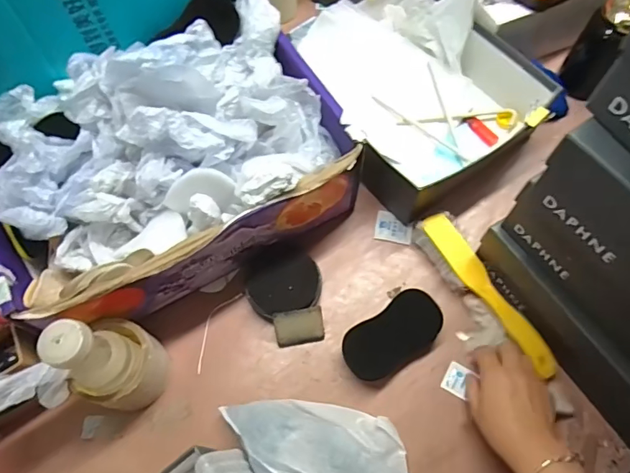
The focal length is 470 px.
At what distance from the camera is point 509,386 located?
0.476 meters

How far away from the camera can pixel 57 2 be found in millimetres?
516

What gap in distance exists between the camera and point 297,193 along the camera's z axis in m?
0.505

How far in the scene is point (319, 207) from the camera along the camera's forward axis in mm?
582

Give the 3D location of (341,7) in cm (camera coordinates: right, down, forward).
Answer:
(4.0, -34.0, 70.3)

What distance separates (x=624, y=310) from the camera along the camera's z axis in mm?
415

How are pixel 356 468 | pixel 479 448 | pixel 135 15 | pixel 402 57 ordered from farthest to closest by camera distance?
pixel 402 57
pixel 135 15
pixel 479 448
pixel 356 468

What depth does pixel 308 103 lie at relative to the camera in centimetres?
56.1

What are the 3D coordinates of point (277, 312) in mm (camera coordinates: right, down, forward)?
(-45, 91, 570)

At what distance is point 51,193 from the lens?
506 mm

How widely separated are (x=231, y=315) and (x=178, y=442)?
6.03 inches

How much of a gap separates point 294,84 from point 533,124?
0.315m

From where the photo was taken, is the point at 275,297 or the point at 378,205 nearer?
the point at 275,297

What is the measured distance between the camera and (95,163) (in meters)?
0.512

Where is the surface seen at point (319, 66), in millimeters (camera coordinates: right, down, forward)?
(6, -244, 677)

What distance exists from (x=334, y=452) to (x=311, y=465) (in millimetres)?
26

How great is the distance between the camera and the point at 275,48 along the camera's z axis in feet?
1.947

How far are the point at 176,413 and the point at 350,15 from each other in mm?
593

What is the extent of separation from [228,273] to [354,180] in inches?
7.87

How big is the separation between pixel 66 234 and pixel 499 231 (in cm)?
48.0

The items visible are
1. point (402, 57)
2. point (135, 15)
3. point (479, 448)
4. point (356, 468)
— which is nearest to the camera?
point (356, 468)

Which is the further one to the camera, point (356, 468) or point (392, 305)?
point (392, 305)
